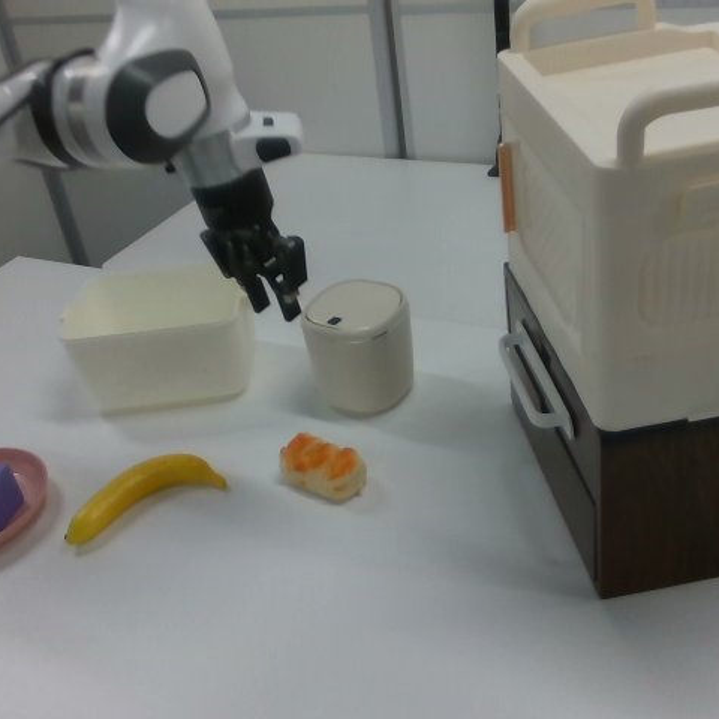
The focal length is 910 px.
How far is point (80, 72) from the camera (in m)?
0.76
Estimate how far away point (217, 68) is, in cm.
82.4
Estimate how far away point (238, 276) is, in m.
0.99
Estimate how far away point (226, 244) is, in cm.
95.2
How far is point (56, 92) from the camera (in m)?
0.77
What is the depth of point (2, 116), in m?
0.78
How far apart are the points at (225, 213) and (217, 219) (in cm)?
1.2
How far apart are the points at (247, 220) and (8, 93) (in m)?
0.24
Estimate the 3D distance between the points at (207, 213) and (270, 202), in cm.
6.4
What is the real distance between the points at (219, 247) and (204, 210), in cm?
9.1
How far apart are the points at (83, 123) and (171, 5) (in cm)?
13.0
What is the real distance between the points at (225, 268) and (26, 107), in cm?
28.0
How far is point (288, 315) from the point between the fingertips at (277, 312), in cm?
3.3
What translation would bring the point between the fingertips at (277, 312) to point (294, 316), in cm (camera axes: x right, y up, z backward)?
2.1, -0.6, 3.0
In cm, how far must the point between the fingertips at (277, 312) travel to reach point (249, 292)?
3.8
